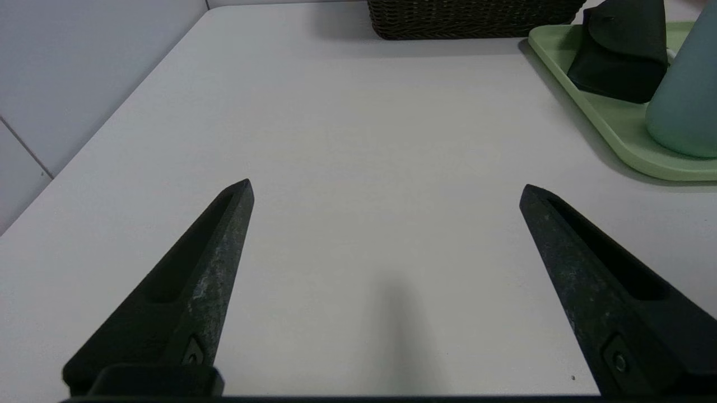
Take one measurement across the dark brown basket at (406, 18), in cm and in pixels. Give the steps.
Real size ≈ 23.4 cm
Edges: (372, 19), (572, 19)
Size in the image = 572 - 372 = 200 px
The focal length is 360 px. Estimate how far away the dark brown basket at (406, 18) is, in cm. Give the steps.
Distance from the camera = focal length × real size / size in the image = 360 × 23.4 / 200 = 42.1 cm
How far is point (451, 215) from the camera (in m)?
0.238
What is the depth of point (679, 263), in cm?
20.6
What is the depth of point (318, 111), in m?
0.334
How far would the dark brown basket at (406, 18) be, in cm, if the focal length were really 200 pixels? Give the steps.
Distance from the camera = focal length × real size / size in the image = 200 × 23.4 / 200 = 23.4 cm
